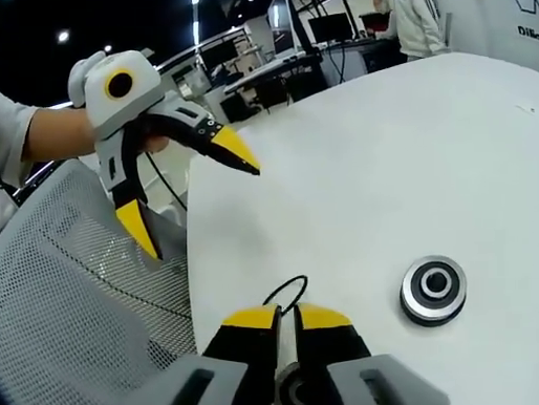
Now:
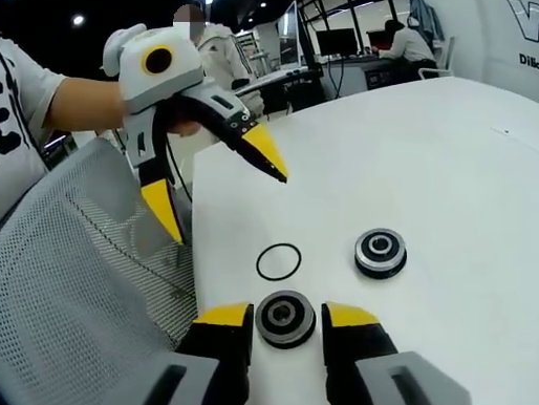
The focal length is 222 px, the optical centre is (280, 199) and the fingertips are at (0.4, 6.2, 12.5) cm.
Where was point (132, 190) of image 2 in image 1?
[109, 214]
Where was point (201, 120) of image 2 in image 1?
[169, 133]
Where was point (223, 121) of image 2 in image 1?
[191, 129]
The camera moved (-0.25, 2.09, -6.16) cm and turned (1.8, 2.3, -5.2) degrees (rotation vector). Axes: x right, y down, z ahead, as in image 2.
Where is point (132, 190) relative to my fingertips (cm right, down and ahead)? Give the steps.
Match in image 1: (109, 214)
Lens distortion: too large to triangulate
Depth ≈ 25.0 cm
Right of the camera ≈ -19.9 cm
Down from the camera ≈ -1.2 cm
Offset = (right, down, depth) - fingertips = (-19.9, -1.2, 25.0) - (0.4, 6.2, 12.5) = (-20.3, -7.4, 12.5) cm
Would closing now pinch that exact spot? no
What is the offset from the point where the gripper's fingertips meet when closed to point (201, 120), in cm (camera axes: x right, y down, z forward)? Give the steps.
Match in image 1: (169, 133)
Lens distortion: too large to triangulate
Depth ≈ 18.1 cm
Right of the camera ≈ -7.1 cm
Down from the camera ≈ -7.1 cm
Offset = (right, down, depth) - fingertips = (-7.1, -7.1, 18.1) - (0.4, 6.2, 12.5) = (-7.5, -13.3, 5.6) cm
Would closing now pinch that exact spot? no
